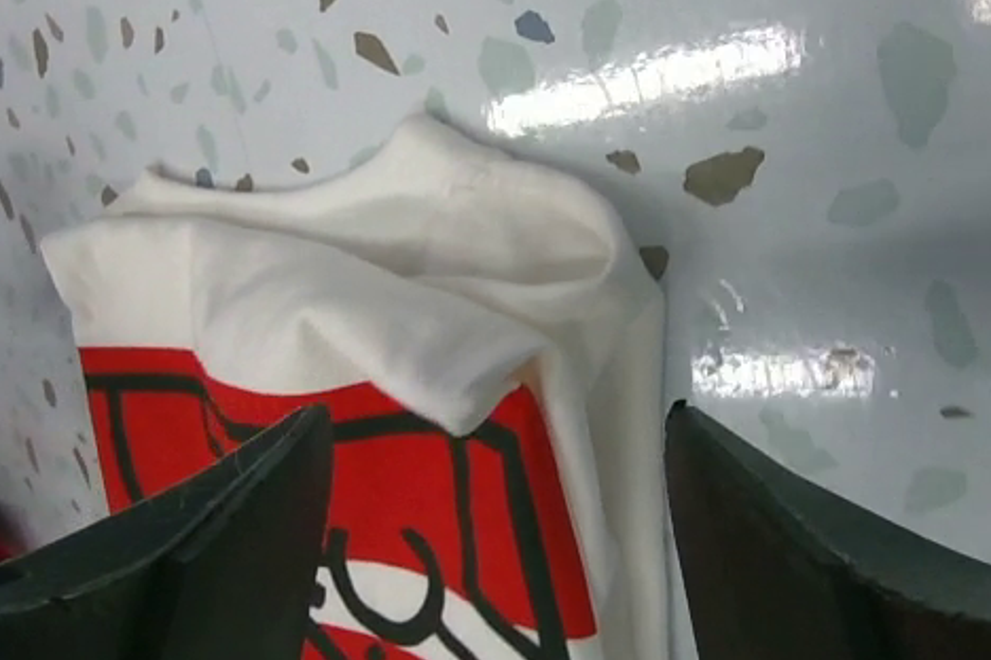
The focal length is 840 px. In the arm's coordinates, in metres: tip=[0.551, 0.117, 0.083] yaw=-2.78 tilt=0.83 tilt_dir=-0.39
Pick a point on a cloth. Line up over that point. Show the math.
Cloth: at (452, 292)
Where the gripper would land: (655, 335)
Offset right in the picture ≈ -0.046 m
Offset up in the picture ≈ 0.006 m
Picture right, in the arm's axes = (cos(yaw), sin(yaw)) = (cos(-2.78), sin(-2.78)) = (-0.935, -0.354)
Picture up, in the arm's axes = (-sin(yaw), cos(yaw)) = (0.354, -0.935)
Move = offset right × picture right + offset up × picture up = -0.046 × (-0.935, -0.354) + 0.006 × (0.354, -0.935) = (0.045, 0.011) m
New position = tip + move = (0.551, 0.117) + (0.045, 0.011) = (0.596, 0.128) m
Length of the move = √(0.045² + 0.011²) = 0.046 m
Lined up to begin with (within 0.02 m)? 0.046 ≥ 0.02, so no
